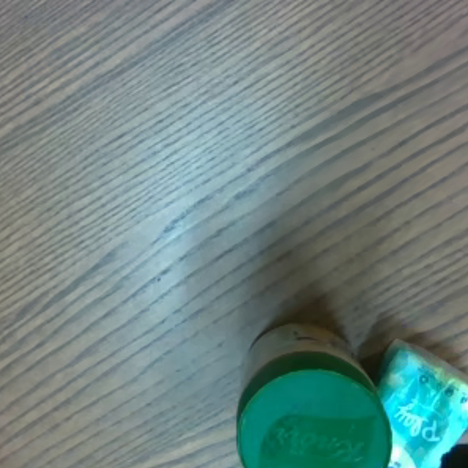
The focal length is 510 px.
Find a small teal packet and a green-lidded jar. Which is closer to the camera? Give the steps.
Small teal packet: at (432, 401), depth ≈ 26.4 cm
Green-lidded jar: at (314, 423), depth ≈ 21.4 cm
Comparison: 21.4 < 26.4
Closer: green-lidded jar
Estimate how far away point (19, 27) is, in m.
0.285
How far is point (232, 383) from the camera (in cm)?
30.3
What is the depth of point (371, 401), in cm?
20.9
